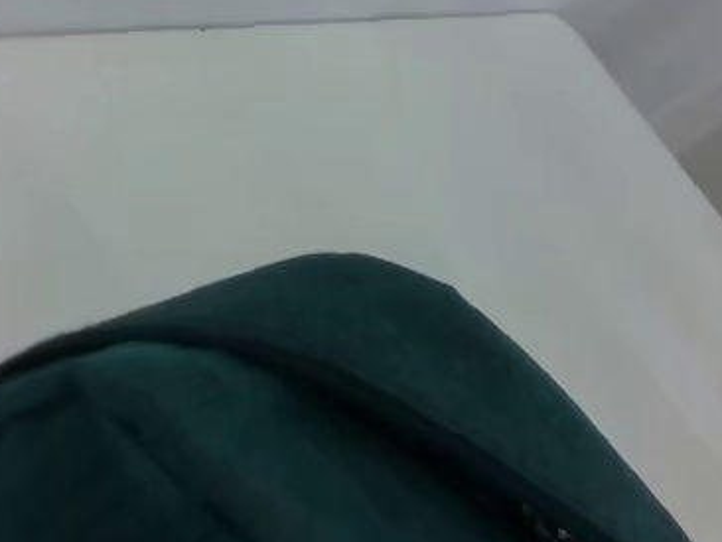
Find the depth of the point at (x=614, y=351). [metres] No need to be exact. Around 0.66m.
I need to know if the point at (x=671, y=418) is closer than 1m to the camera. yes
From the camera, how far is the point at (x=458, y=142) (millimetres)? Close to 680mm.
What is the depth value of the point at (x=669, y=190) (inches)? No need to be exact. I'd say 33in.
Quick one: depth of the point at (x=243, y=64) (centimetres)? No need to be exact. It's roughly 58cm from the lens.
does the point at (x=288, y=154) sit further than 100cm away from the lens no
